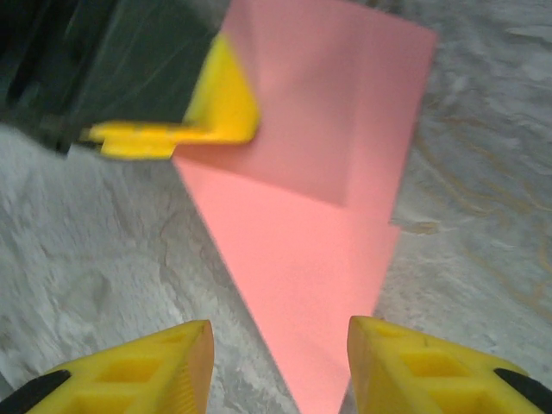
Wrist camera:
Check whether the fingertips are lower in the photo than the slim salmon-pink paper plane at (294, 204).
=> Yes.
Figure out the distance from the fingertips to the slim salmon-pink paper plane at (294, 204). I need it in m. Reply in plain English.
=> Around 0.067 m to the slim salmon-pink paper plane at (294, 204).
